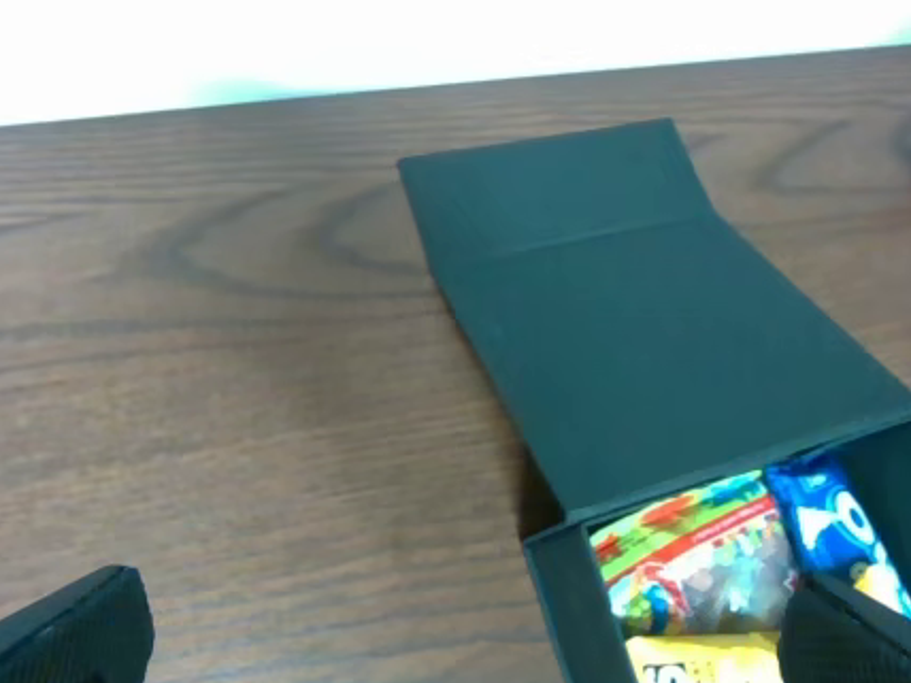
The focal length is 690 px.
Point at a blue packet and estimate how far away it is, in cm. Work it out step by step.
Position in the image: (831, 532)
Endpoints: (801, 567), (873, 530)
Size in the image = sqrt((873 - 801)**2 + (567 - 530)**2) = 81 px
Actual size ~ 4.2 cm
Distance = focal length * actual size / size in the image = 690 * 4.2 / 81 = 35.8 cm
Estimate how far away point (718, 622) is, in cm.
34.1
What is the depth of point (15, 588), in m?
0.32
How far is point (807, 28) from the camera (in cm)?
52.6
